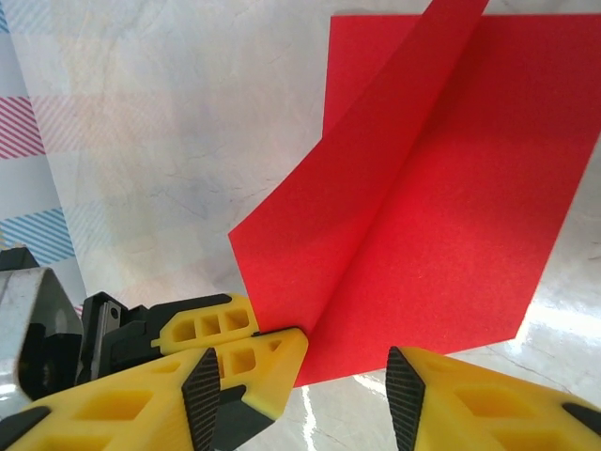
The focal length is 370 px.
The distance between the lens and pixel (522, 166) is 4.3 inches.
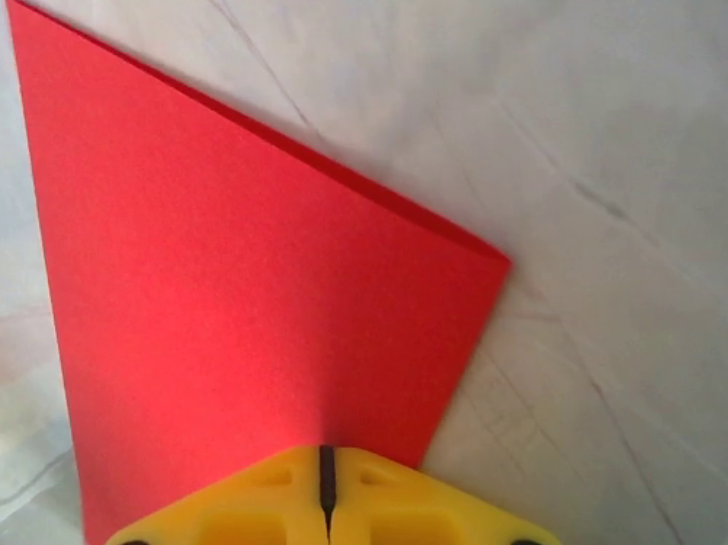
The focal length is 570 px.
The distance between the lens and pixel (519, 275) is 2.5 inches.
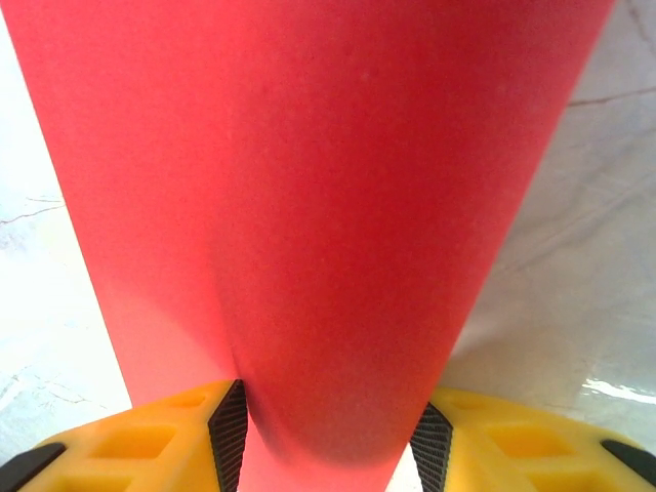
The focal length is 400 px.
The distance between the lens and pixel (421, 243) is 2.4 inches.
